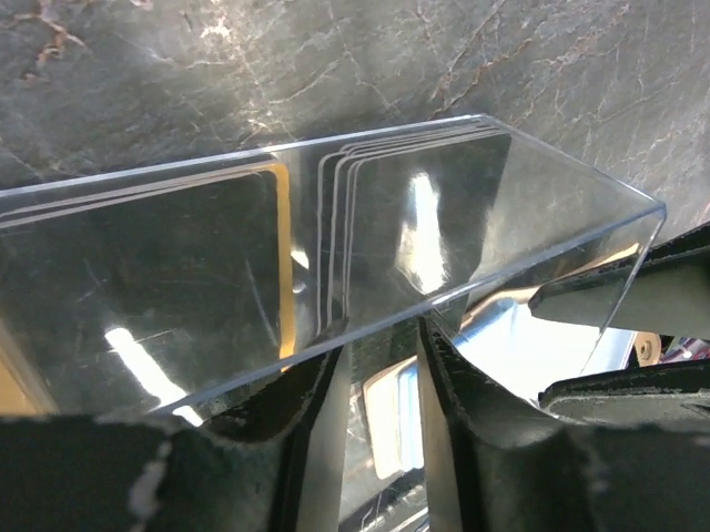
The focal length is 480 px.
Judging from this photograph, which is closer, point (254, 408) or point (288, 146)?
point (254, 408)

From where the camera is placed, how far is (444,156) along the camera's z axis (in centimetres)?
14.4

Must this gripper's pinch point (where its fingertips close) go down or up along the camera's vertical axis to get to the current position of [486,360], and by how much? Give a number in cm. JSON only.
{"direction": "down", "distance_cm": 2.7}

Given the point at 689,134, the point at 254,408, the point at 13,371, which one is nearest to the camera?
the point at 254,408

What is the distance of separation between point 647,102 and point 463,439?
0.642 ft

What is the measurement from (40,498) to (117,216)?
0.082 meters

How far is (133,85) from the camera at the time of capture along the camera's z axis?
95mm

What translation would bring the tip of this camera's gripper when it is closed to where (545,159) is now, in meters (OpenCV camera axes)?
(0.062, -0.059, 0.025)

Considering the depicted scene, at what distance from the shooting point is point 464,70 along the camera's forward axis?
0.134 metres

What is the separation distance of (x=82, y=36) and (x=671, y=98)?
0.738 ft

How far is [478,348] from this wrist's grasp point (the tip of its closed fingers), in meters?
0.088

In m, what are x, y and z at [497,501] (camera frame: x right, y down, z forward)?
(0.015, 0.025, 0.050)

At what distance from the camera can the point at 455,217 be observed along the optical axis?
0.151m

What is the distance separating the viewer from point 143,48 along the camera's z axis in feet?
0.303

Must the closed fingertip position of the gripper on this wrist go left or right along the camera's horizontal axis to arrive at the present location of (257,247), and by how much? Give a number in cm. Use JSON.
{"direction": "left", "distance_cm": 3.3}

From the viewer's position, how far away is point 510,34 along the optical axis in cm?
13.6

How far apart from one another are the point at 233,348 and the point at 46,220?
0.054 meters

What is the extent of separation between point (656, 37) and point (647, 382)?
0.439 feet

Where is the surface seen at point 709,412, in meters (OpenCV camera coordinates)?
(0.093, 0.038, 0.118)

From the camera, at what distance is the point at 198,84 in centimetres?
10.1

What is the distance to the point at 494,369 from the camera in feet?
0.781

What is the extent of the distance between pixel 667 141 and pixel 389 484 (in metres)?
0.245

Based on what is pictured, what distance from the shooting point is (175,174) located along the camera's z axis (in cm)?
10.8

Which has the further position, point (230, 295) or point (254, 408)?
point (230, 295)

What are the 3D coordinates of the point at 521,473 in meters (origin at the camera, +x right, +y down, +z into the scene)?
(0.016, 0.019, 0.043)

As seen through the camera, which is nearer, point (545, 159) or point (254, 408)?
point (254, 408)

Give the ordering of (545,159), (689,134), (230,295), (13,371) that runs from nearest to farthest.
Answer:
(13,371), (230,295), (545,159), (689,134)
